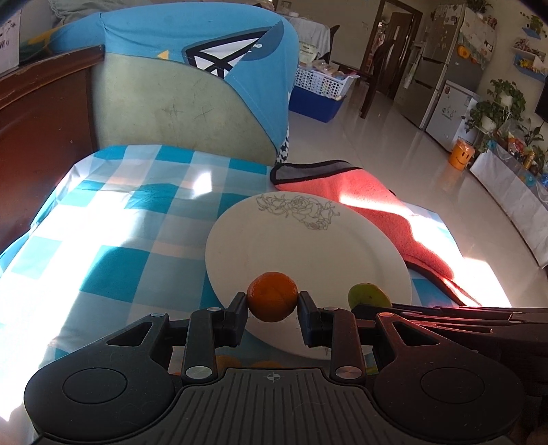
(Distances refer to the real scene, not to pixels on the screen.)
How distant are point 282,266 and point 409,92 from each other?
359.0cm

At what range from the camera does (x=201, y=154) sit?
0.359m

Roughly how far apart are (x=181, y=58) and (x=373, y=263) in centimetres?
35.6

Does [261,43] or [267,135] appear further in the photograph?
[267,135]

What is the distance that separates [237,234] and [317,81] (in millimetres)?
1612

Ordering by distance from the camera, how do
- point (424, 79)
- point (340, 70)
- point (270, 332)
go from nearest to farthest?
point (270, 332), point (340, 70), point (424, 79)

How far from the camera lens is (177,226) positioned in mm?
255

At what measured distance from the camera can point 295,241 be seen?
0.872ft

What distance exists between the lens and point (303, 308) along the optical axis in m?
0.116

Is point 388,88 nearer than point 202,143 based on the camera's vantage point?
No

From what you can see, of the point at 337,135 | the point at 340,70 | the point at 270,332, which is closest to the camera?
the point at 270,332

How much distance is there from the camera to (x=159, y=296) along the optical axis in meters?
0.192

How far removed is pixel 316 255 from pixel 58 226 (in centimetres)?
29.7

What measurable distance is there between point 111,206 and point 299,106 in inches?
65.70

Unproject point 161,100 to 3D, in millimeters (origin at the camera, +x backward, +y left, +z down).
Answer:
(-311, 166, -201)

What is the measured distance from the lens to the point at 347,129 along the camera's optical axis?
1660 millimetres

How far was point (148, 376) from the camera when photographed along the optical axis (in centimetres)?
5.5

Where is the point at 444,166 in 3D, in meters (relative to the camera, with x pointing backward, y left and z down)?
(-1.778, -1.448, -0.601)

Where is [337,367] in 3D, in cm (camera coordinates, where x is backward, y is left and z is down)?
(-6.4, -1.8, 3.7)

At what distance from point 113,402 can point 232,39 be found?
36.6 cm

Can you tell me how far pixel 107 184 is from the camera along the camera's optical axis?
0.939 feet

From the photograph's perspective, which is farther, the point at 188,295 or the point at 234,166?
the point at 234,166

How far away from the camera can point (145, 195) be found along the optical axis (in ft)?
0.915
